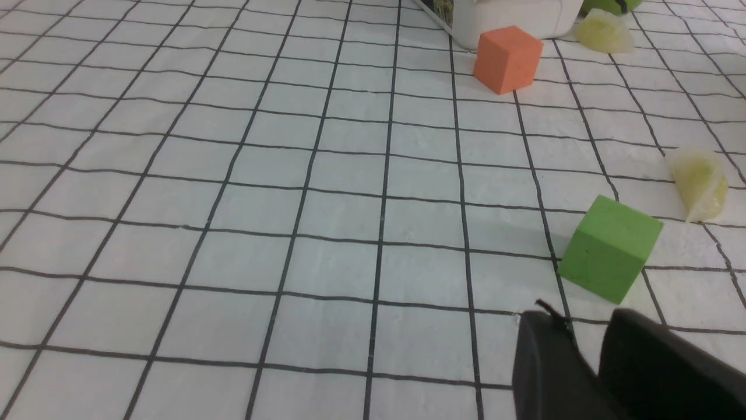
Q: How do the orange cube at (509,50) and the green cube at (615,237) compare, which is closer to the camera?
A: The green cube.
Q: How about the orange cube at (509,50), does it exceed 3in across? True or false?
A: False.
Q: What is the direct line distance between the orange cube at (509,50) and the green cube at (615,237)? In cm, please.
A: 18.7cm.
